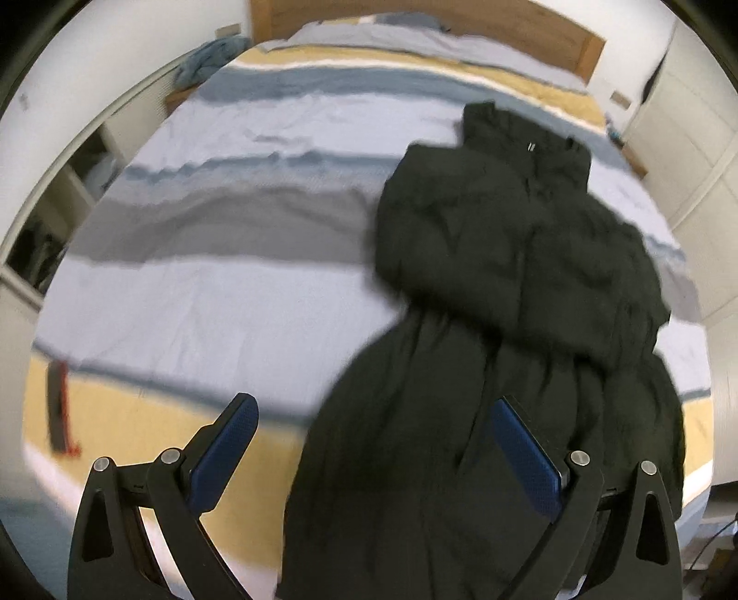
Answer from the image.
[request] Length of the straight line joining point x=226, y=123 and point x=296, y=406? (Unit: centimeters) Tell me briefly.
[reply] Looks like 64.4 cm.
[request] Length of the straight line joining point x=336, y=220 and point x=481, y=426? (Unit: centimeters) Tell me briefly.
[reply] Looks like 30.6 cm.
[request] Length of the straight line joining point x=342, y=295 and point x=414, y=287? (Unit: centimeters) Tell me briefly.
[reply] Looks like 8.8 cm.
